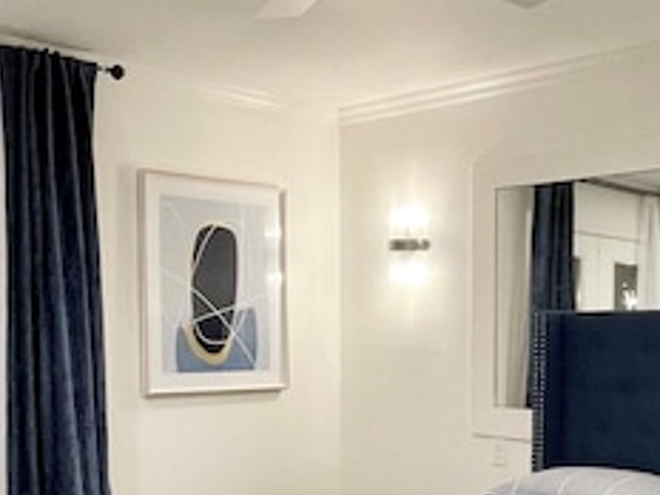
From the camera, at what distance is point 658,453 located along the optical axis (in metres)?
4.07

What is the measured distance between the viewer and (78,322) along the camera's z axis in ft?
14.3

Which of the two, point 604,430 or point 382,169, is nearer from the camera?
point 604,430

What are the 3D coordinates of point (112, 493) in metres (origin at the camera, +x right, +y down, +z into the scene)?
(-0.98, 1.11, 4.55)

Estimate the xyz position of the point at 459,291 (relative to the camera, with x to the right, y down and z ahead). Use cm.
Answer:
(63, 22, 497)

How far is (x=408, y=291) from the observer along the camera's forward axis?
5.20 m

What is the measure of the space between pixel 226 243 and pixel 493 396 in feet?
4.87

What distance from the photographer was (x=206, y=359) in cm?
493

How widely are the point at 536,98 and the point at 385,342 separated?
1.44m

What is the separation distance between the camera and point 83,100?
4500 mm

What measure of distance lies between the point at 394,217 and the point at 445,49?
43.3 inches

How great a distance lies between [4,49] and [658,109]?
2651 mm

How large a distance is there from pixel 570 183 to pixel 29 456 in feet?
8.38

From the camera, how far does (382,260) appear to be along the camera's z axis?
5.33m

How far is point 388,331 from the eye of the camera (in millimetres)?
5276

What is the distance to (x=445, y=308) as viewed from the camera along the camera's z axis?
198 inches

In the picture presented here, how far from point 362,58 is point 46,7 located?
133 centimetres

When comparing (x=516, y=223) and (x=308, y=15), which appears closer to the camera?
(x=308, y=15)

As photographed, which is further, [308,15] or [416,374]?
[416,374]

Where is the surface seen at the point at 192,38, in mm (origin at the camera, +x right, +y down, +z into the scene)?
(-556, -831, 4305)

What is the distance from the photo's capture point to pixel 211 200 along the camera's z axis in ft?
16.4
